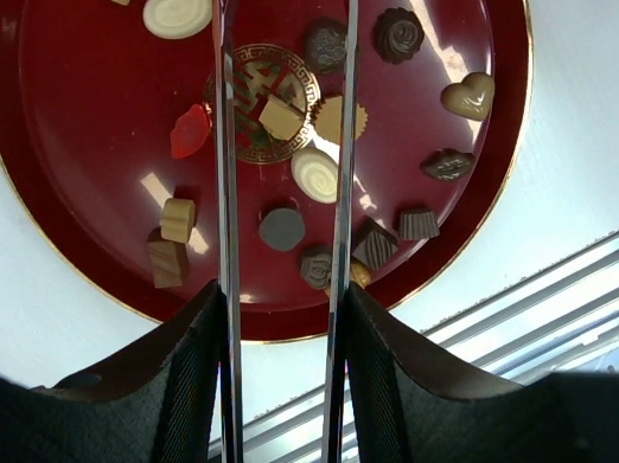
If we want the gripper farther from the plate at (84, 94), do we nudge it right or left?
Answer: right
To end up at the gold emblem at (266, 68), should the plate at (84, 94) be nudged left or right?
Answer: right
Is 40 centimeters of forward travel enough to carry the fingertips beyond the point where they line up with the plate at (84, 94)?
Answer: Yes
